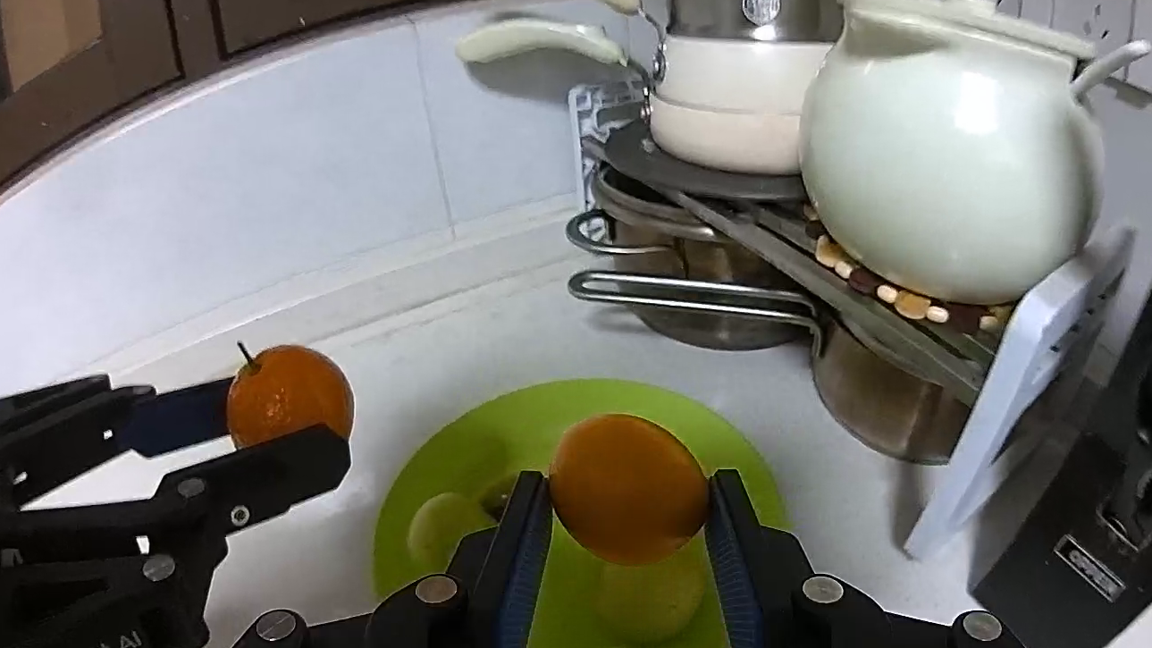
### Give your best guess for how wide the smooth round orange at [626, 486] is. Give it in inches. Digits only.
1.2

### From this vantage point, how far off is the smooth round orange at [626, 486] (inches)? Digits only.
4.3

